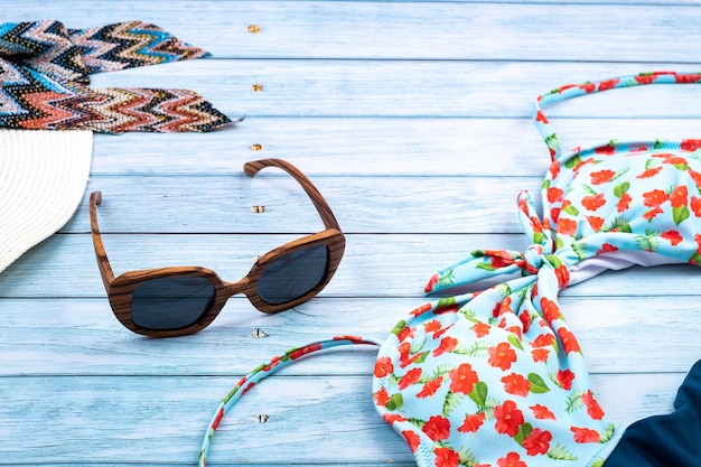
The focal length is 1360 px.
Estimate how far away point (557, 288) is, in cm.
82.9
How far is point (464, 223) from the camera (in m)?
0.89
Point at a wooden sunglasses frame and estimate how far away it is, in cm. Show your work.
Pixel: (222, 287)
Endpoints: (108, 293), (340, 233)
Apparent size = sqrt((340 - 108)**2 + (293 - 233)**2) = 240 px
True size ~ 14.1 cm
Distance from the camera = focal length * true size / apparent size = 1360 * 14.1 / 240 = 79.9 cm
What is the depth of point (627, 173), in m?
0.88
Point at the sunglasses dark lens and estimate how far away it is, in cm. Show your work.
Pixel: (170, 302)
Endpoints: (131, 310), (214, 292)
Apparent size = sqrt((214 - 131)**2 + (310 - 292)**2) = 85 px
True size ~ 4.9 cm
Distance from the camera = focal length * true size / apparent size = 1360 * 4.9 / 85 = 78.4 cm
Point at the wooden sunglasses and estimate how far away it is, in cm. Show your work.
Pixel: (206, 289)
Endpoints: (110, 302), (345, 244)
Apparent size = sqrt((345 - 110)**2 + (302 - 244)**2) = 242 px
True size ~ 14.2 cm
Distance from the camera = focal length * true size / apparent size = 1360 * 14.2 / 242 = 79.8 cm
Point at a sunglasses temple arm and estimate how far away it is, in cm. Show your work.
Pixel: (301, 181)
Endpoints: (255, 160), (339, 227)
Apparent size = sqrt((339 - 255)**2 + (227 - 160)**2) = 107 px
True size ~ 6.7 cm
Distance from the camera = focal length * true size / apparent size = 1360 * 6.7 / 107 = 85.2 cm
